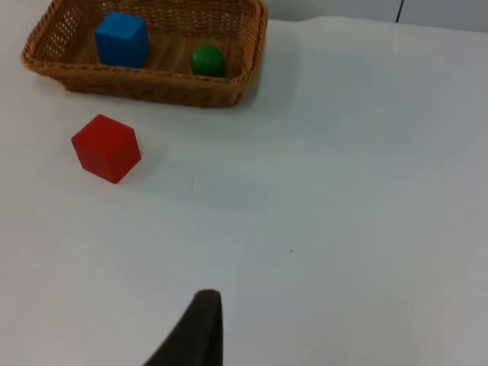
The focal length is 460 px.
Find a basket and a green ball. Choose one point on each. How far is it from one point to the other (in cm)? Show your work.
Basket: pixel (153, 91), depth ≈ 58.4 cm
Green ball: pixel (207, 60), depth ≈ 59.1 cm
Gap across the image ≈ 7.8 cm
Depth gap = 59.1 - 58.4 = 0.7 cm
Distance = √(gap across the image² + depth gap²) = √(7.8² + 0.7²) = 7.8 cm
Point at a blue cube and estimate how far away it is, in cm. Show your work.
Position in the image: (120, 39)
Opposite edges: (95, 37), (147, 41)
Apparent span = √((147 - 95)² + (41 - 37)²) = 52 px
Actual span ≈ 7.0 cm
Distance from the camera = focal length × actual span / apparent span = 460 × 7.0 / 52 = 61.9 cm
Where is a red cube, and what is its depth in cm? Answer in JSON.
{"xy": [105, 149], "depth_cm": 48.7}
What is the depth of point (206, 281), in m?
0.446
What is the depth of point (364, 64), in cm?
66.0
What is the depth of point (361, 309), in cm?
42.8
